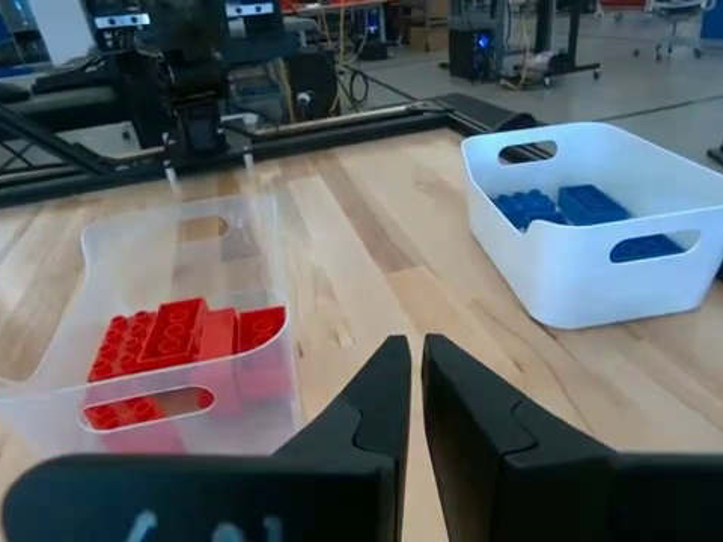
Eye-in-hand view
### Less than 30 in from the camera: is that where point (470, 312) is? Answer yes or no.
Yes

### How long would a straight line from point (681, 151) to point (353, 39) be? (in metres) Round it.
4.12 m

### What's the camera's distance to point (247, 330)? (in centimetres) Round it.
31 cm

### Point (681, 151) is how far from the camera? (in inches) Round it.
117 in

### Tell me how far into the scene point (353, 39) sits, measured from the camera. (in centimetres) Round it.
587 cm

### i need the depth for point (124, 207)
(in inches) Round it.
24 in

